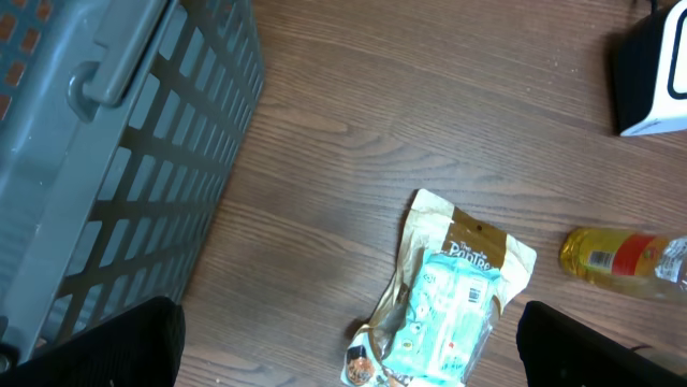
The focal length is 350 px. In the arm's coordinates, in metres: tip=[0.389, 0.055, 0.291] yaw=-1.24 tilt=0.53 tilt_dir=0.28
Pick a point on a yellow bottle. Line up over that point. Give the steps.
Yellow bottle: pixel (628, 261)
Going straight down, the gripper lands at: (335, 245)
Error right in the picture ≈ 0.264 m
Error up in the picture ≈ -0.008 m
Picture right, in the arm's axes = (cos(yaw), sin(yaw)) = (cos(-1.24), sin(-1.24)) = (0.325, -0.946)
Picture up, in the arm's axes = (-sin(yaw), cos(yaw)) = (0.946, 0.325)
Move = error right × picture right + error up × picture up = 0.264 × (0.325, -0.946) + (-0.008) × (0.946, 0.325) = (0.078, -0.252) m
Target = tip + move = (0.389, 0.055) + (0.078, -0.252) = (0.467, -0.197) m
Distance to move = √(0.078² + (-0.252)²) = 0.264 m
Lined up already (within 0.02 m)? 0.264 ≥ 0.02, so no
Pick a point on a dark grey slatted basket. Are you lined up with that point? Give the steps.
Dark grey slatted basket: pixel (167, 154)
Going straight down, the gripper lands at: (335, 245)
Error right in the picture ≈ -0.105 m
Error up in the picture ≈ 0.067 m
Picture right, in the arm's axes = (cos(yaw), sin(yaw)) = (cos(-1.24), sin(-1.24)) = (0.325, -0.946)
Picture up, in the arm's axes = (-sin(yaw), cos(yaw)) = (0.946, 0.325)
Move = error right × picture right + error up × picture up = -0.105 × (0.325, -0.946) + 0.067 × (0.946, 0.325) = (0.029, 0.121) m
Target = tip + move = (0.389, 0.055) + (0.029, 0.121) = (0.418, 0.176) m
Distance to move = √(0.029² + 0.121²) = 0.124 m
Lined up (within 0.02 m)? 0.124 ≥ 0.02, so no
